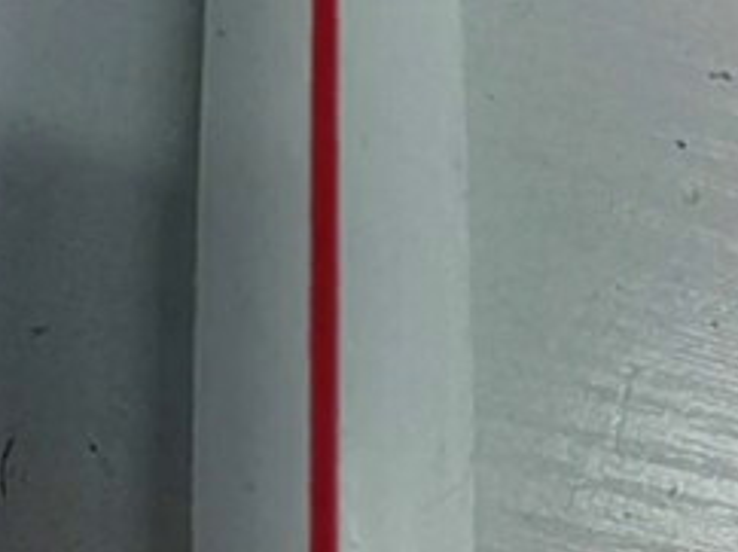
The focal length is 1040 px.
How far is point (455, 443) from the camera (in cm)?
9.3
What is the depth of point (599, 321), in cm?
10.5
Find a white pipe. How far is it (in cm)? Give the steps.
Pixel: (382, 190)
Endpoints: (202, 189), (465, 189)
Span in pixels = 465 - 202 = 263 px
Actual span ≈ 2.6 cm
Distance = focal length * actual span / span in pixels = 1040 * 2.6 / 263 = 10.3 cm
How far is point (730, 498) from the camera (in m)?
0.100
